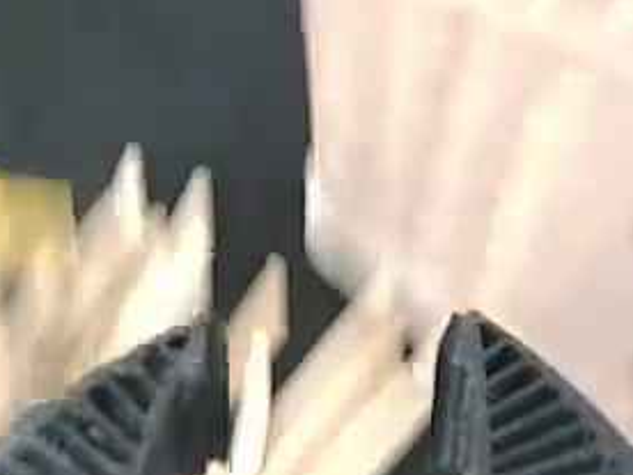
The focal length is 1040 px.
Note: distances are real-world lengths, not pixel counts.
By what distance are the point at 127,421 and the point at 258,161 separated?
0.195m

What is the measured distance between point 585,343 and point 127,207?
0.442 ft

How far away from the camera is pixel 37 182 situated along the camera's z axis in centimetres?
30.2

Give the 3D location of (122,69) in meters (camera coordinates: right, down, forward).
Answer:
(-0.059, -0.051, 0.310)

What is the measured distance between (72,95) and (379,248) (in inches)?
4.20

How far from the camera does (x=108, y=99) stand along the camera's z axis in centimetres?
30.8

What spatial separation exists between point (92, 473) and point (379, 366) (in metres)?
0.185

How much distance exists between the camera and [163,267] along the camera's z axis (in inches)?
11.49

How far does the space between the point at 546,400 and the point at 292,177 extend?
0.627ft

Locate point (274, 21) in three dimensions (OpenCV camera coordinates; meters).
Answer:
(-0.013, -0.065, 0.312)

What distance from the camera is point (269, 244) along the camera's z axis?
0.292 m

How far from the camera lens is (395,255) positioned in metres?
0.272

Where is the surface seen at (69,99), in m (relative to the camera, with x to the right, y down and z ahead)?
(-0.074, -0.041, 0.309)

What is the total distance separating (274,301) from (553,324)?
0.272ft

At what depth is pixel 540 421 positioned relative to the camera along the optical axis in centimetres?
10.7

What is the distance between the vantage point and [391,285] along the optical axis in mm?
286

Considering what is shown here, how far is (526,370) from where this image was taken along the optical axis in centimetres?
11.6

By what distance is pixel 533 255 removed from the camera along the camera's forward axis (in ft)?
0.715
